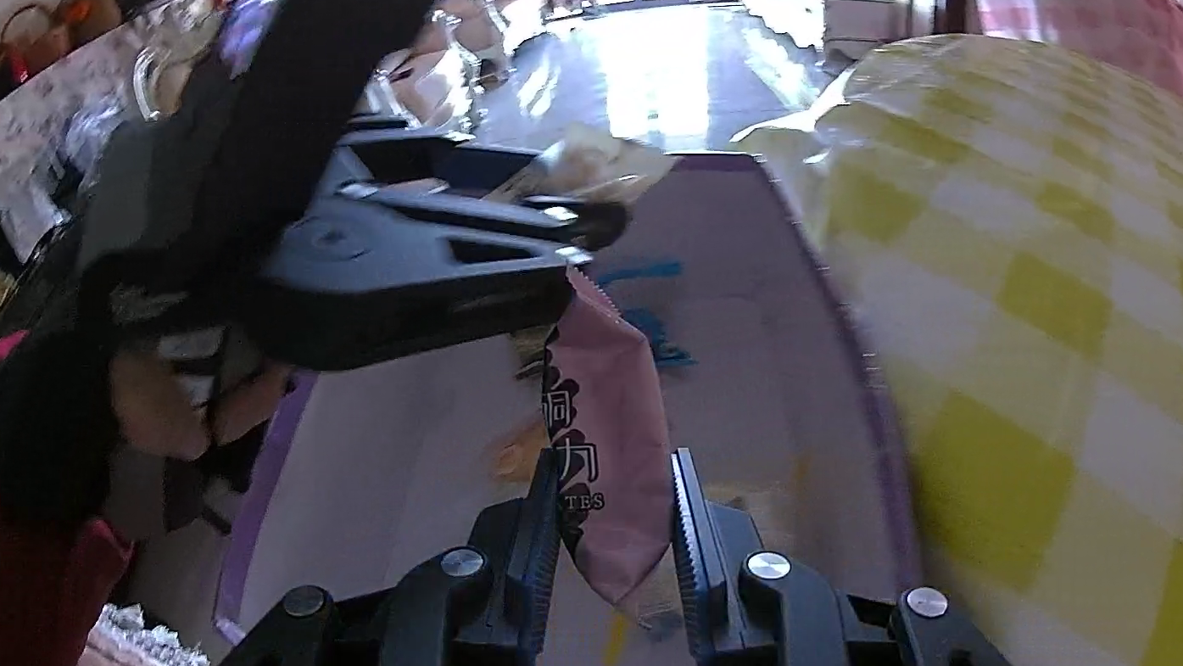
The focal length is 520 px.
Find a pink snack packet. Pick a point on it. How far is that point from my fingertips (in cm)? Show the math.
Where the fingertips would meet: at (620, 479), depth ≈ 12.9 cm
Pink snack packet: at (599, 388), depth ≈ 11.7 cm
Ahead = object depth - fingertip depth = 11.7 - 12.9 = -1.2 cm
Right of the fingertips ≈ -0.5 cm
Down from the fingertips ≈ -2.5 cm
Distance = √(ahead² + right² + down²) = √((-1.2)² + (-0.5)² + (-2.5)²) = 2.8 cm
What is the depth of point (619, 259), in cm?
36.6
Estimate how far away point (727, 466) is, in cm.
27.0
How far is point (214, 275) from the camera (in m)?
0.076
